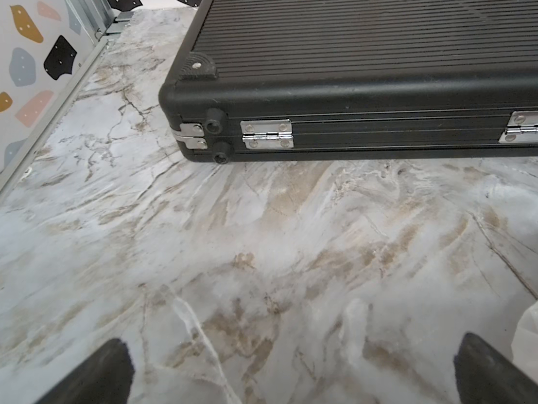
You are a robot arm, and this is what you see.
1. to get to the black case located at column 452, row 48, which way does the gripper go and how far on each axis
0.095 m to the right, 0.059 m up, 0.141 m forward
